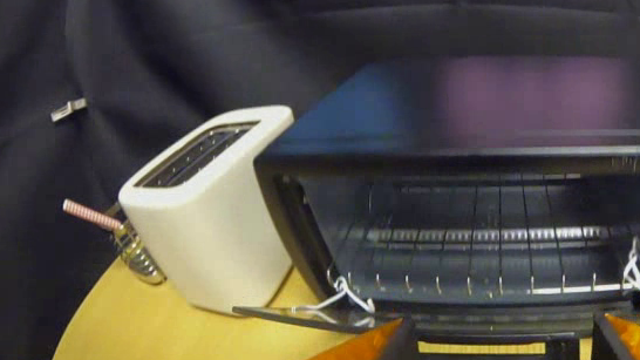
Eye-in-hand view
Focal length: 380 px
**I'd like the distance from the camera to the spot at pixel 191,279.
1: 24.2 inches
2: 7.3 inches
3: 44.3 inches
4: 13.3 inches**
4

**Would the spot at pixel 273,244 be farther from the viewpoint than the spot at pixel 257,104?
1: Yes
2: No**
2

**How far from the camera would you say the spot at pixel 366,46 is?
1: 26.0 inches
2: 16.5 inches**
1

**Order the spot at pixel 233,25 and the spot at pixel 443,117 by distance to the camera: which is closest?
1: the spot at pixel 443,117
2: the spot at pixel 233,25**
1

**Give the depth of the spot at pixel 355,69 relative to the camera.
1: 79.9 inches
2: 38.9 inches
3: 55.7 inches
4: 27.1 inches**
4

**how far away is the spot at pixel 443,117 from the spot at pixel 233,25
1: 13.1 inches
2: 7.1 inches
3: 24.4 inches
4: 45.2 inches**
3

